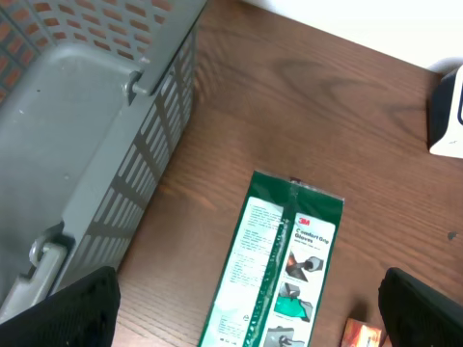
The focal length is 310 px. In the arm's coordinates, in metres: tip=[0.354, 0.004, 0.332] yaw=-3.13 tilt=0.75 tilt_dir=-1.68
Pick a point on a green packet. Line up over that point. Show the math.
Green packet: pixel (265, 305)
Going straight down, the gripper lands at: (216, 268)
Error right in the picture ≈ 0.064 m
Error up in the picture ≈ -0.044 m
Picture right, in the arm's axes = (cos(yaw), sin(yaw)) = (cos(-3.13), sin(-3.13)) = (-1.000, -0.012)
Picture up, in the arm's axes = (-sin(yaw), cos(yaw)) = (0.012, -1.000)
Move = error right · picture right + error up · picture up = 0.064 · (-1.000, -0.012) + (-0.044) · (0.012, -1.000) = (-0.065, 0.043) m
New position = tip + move = (0.354, 0.004) + (-0.065, 0.043) = (0.289, 0.047) m
Length of the move = √((-0.065)² + 0.043²) = 0.078 m
Lined up already (within 0.02 m)? 0.078 ≥ 0.02, so no
